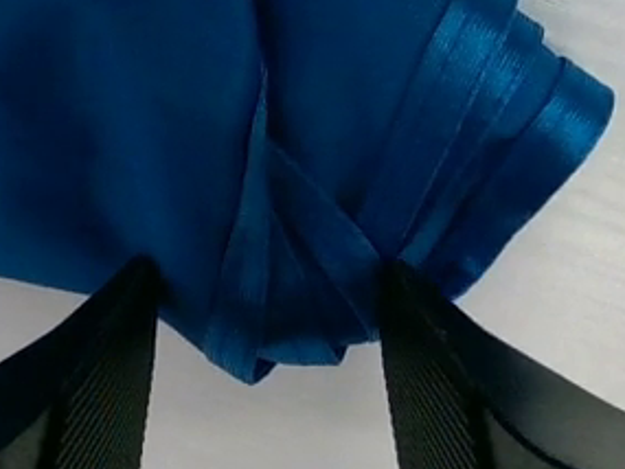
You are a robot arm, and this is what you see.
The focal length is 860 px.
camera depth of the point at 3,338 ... 162 millimeters
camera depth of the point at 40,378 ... 94 millimeters
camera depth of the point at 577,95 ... 123 millimeters
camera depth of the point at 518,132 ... 125 millimeters
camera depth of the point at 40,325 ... 160 millimeters
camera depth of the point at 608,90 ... 125 millimeters
